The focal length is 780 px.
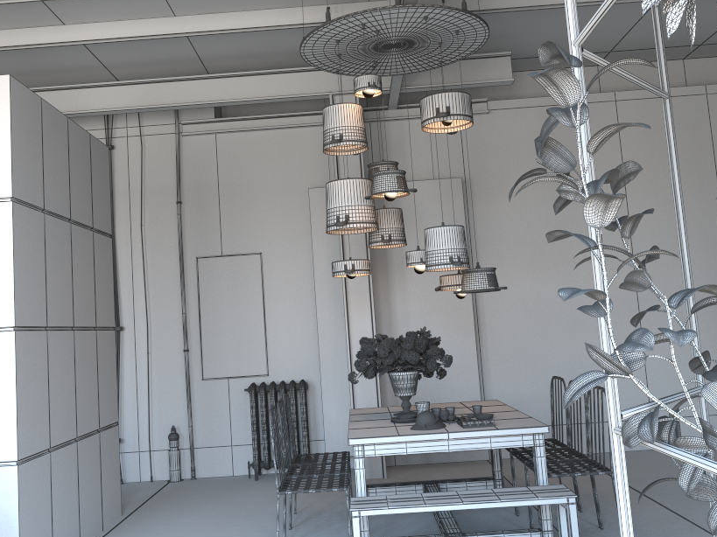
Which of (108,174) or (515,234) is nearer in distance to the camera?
(108,174)

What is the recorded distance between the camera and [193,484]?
7897 millimetres

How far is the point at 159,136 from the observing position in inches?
337

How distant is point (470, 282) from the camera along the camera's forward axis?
564cm

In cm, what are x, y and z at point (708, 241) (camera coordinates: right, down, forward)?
(376, -29, 849)

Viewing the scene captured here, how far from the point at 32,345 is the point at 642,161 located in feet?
21.4

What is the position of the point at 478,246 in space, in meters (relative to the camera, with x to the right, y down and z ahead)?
(1.30, -0.24, 8.47)

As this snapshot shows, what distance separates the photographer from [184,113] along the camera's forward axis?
8572 millimetres

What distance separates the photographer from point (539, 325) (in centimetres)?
841

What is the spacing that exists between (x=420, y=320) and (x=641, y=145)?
3103 millimetres

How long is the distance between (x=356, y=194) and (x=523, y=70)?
407 cm

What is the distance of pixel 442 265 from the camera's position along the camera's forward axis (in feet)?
17.3

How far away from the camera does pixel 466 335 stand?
8.23m

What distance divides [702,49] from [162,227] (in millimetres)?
6374

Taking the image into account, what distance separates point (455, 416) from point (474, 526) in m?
0.83

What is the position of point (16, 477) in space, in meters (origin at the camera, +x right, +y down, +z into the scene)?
(-2.09, 1.28, 4.71)

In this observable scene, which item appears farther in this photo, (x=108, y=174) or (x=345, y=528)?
(x=108, y=174)

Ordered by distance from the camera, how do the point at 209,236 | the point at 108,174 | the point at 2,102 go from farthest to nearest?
the point at 209,236 → the point at 108,174 → the point at 2,102

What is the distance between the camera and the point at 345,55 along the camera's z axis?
20.5 feet

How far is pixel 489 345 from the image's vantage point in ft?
27.5

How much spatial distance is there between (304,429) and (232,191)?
2.68m

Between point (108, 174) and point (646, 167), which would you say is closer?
point (108, 174)

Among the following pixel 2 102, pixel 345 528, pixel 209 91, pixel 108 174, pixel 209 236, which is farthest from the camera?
pixel 209 236
